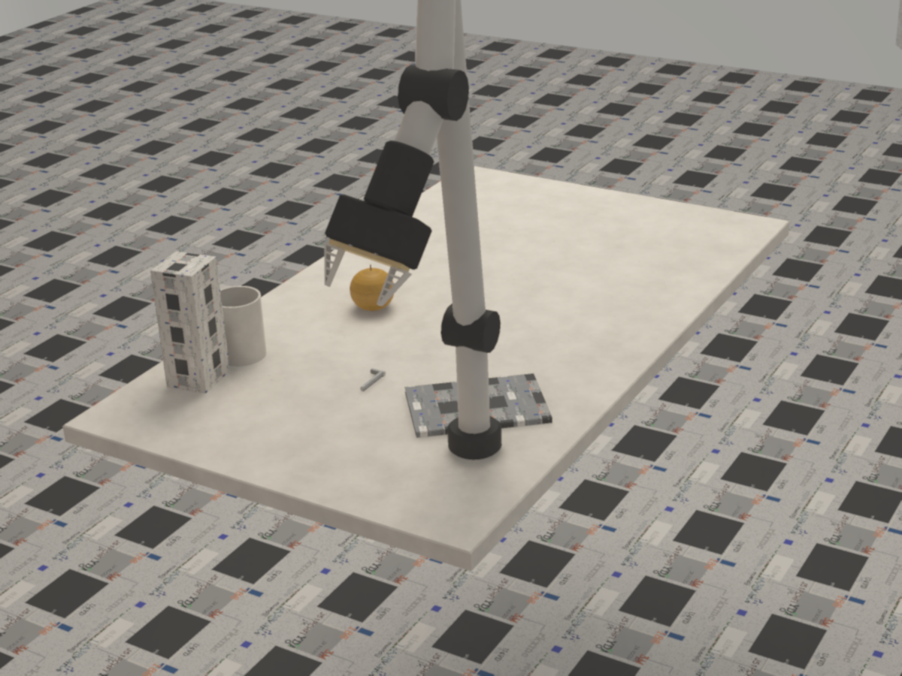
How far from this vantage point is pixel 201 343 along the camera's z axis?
2.227 m

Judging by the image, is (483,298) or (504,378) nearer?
(483,298)

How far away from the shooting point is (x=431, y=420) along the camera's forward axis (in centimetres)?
214.9

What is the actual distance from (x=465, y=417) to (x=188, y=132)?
4322 mm

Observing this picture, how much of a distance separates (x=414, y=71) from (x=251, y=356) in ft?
2.523

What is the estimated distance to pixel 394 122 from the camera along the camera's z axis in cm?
615.0

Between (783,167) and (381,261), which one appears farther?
(783,167)

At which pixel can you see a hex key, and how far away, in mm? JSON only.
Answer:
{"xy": [373, 379], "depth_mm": 2268}

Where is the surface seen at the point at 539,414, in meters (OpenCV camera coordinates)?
(0.126, 0.110, 2.151)

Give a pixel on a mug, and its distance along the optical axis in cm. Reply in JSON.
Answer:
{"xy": [243, 325], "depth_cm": 230.7}

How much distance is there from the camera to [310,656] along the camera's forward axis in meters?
3.155

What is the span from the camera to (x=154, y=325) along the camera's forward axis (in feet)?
14.988

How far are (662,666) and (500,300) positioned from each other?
0.996 meters

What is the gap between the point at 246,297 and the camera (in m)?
2.363

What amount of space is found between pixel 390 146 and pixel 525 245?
104.3 centimetres

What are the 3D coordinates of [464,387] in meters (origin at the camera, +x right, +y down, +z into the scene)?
(0.019, 0.067, 2.033)

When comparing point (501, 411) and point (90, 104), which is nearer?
point (501, 411)

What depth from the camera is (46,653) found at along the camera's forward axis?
125.84 inches

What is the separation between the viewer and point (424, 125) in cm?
168.3
